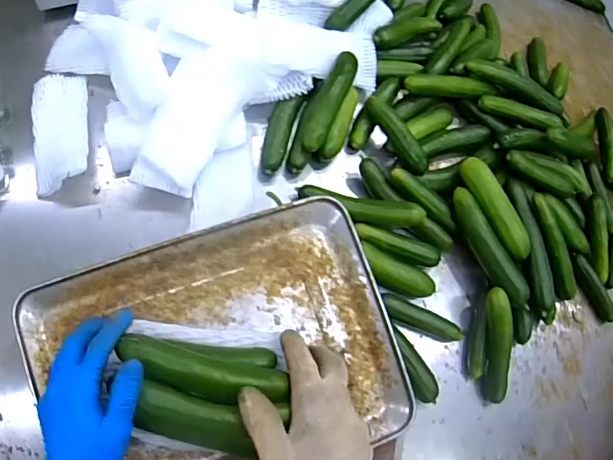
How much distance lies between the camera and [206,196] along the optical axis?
561 mm

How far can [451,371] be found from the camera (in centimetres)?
58.2

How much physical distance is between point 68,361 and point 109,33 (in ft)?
1.375

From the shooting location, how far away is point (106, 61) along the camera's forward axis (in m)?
0.561

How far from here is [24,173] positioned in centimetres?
55.1

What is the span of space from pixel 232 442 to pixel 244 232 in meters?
0.191

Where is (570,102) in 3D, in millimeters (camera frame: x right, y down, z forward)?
(472, -225, 754)

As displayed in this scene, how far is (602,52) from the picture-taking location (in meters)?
0.868

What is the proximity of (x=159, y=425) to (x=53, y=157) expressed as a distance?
1.122 feet

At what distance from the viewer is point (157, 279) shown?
43.0 cm

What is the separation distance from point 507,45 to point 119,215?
0.702 m

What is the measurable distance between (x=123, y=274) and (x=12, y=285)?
0.620ft

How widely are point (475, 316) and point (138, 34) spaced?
55.1 centimetres

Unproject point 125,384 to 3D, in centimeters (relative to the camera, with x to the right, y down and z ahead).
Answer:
(-12.5, 11.0, 31.8)

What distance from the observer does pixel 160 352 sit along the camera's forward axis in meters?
0.350

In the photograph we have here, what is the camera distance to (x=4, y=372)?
46.6 cm

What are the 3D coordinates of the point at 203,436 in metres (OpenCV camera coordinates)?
(-0.078, 0.165, 0.362)

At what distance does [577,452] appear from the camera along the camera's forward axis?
0.611 m
